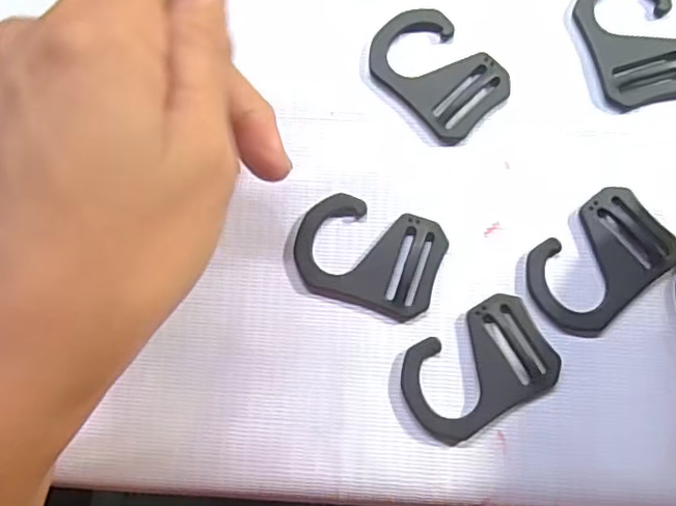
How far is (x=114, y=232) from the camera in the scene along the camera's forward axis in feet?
0.428

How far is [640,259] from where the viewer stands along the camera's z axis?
205mm

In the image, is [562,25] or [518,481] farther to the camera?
[562,25]

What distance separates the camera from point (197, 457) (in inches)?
8.19

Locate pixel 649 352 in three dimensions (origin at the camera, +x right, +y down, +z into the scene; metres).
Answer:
(0.104, 0.033, 0.203)

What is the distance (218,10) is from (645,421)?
180 millimetres

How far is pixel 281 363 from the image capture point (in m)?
0.211

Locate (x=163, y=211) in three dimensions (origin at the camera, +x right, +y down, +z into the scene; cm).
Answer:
(-3.8, -0.9, 13.7)

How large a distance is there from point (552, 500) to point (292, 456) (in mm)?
86

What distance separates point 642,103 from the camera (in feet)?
0.703

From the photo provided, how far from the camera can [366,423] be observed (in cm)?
20.5

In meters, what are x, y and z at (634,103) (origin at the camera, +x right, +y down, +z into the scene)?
(0.104, -0.053, 0.214)

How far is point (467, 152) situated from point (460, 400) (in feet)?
0.282

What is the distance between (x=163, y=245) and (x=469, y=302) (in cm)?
11.0

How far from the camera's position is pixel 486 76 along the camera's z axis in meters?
0.219

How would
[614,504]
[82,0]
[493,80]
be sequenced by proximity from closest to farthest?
1. [82,0]
2. [614,504]
3. [493,80]

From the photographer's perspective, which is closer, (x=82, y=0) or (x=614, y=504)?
(x=82, y=0)

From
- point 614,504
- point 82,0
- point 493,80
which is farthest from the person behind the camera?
point 493,80

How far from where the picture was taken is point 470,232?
213 mm

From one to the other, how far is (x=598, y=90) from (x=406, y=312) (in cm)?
10.5

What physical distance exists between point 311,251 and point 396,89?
6.6cm

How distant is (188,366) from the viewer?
8.35 inches
